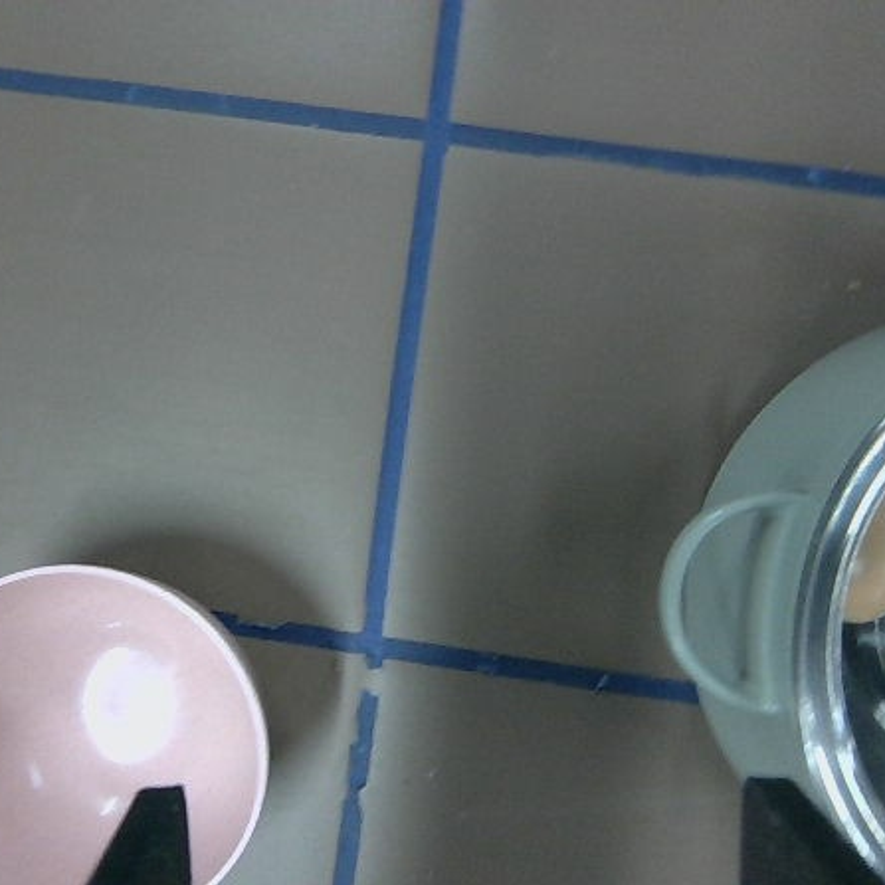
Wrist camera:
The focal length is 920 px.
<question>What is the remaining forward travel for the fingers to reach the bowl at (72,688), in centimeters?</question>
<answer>around 25.8 centimeters</answer>
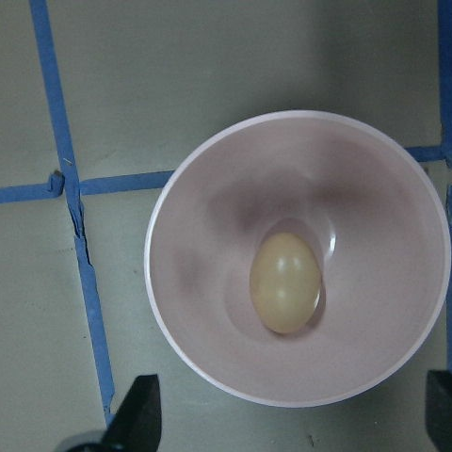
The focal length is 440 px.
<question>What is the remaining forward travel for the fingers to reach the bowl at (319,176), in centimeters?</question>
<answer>around 10.9 centimeters</answer>
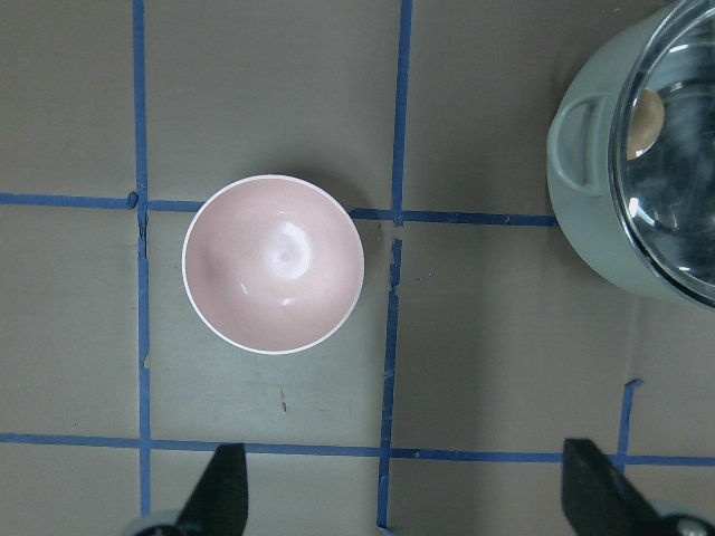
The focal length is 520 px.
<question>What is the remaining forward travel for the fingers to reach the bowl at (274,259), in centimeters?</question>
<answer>around 33.2 centimeters</answer>
